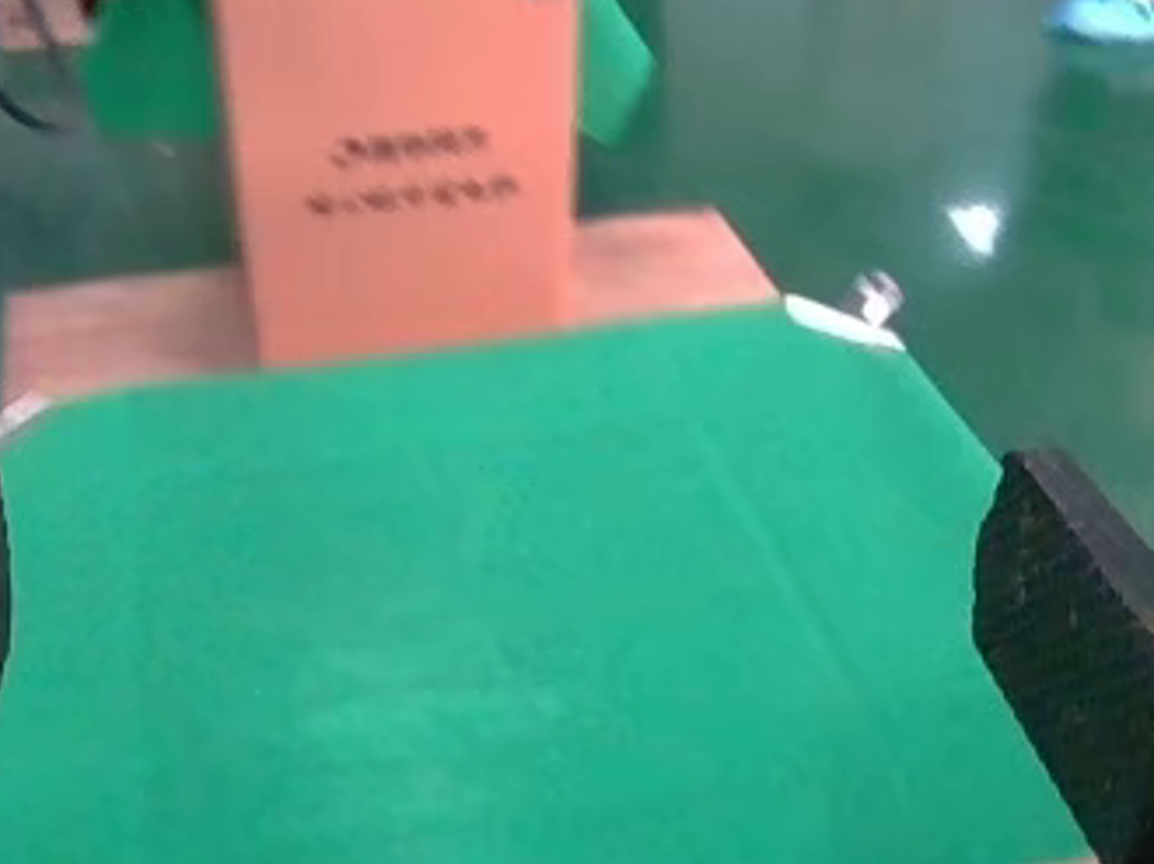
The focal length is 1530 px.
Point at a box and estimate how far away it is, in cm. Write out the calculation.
Position in the image: (400, 57)
Edge pixels: (222, 76), (577, 36)
Apparent size = sqrt((577 - 222)**2 + (76 - 36)**2) = 357 px
Real size ~ 35.7 cm
Depth = focal length * real size / apparent size = 1530 * 35.7 / 357 = 153.0 cm
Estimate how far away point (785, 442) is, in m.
0.884
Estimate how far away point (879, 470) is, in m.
0.861
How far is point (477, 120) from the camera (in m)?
1.575
